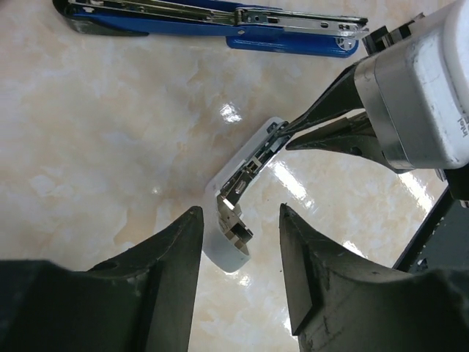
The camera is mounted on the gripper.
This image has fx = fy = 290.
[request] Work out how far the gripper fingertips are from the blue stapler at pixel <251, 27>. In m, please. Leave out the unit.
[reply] 0.184
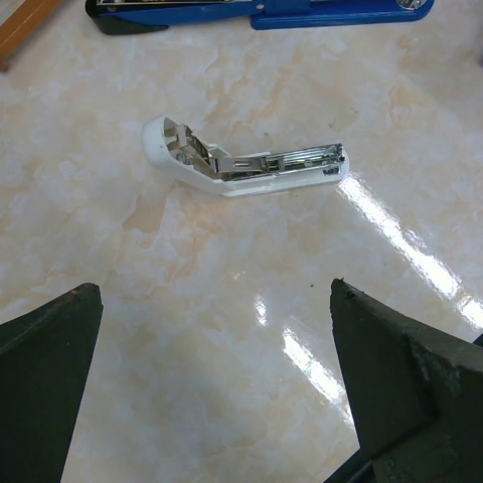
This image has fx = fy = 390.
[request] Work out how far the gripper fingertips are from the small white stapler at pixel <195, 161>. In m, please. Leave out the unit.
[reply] 0.120
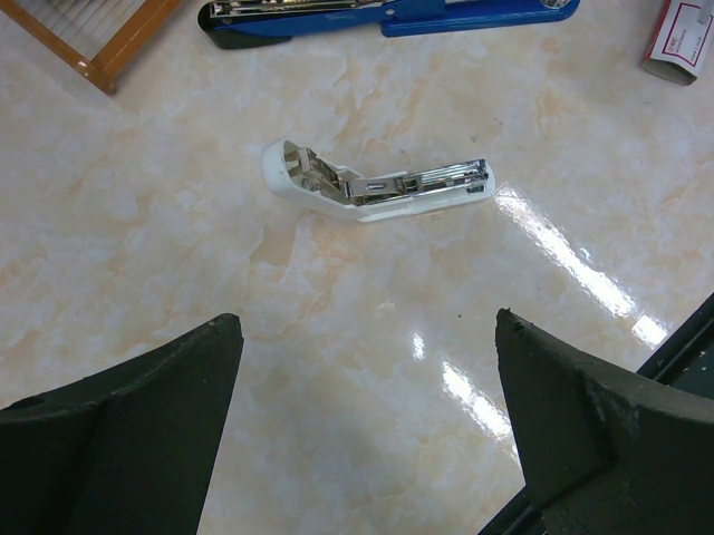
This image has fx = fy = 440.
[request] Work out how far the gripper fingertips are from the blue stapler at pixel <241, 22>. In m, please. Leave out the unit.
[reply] 0.283
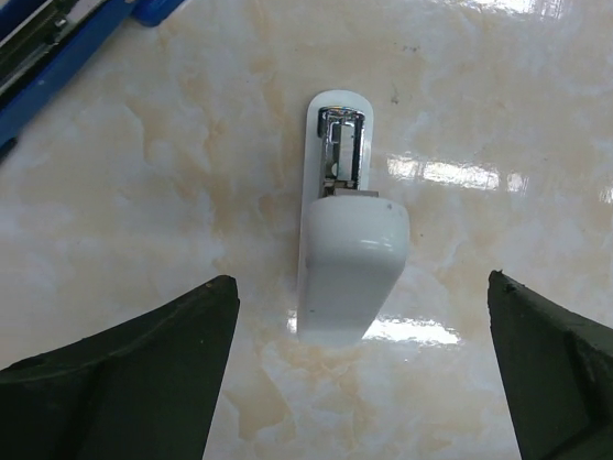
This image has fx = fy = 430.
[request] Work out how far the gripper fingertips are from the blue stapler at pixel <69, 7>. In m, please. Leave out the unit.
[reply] 0.147
